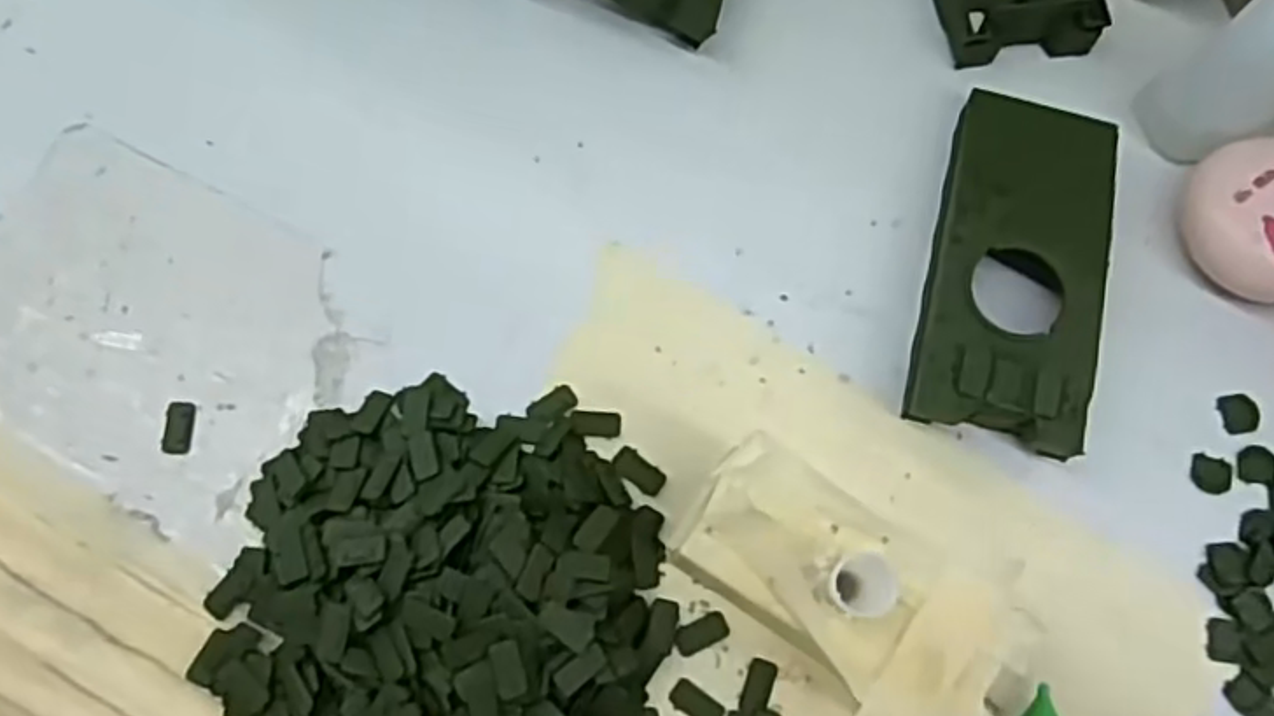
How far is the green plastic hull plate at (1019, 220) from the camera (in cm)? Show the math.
Endpoints: (1056, 108), (993, 432)
True span ≈ 9.4 cm
Span in pixels = √((1056 − 993)² + (432 − 108)²) = 330 px
Focal length ≈ 980 px
Depth = focal length × true span / span in pixels = 980 × 9.4 / 330 = 27.9 cm
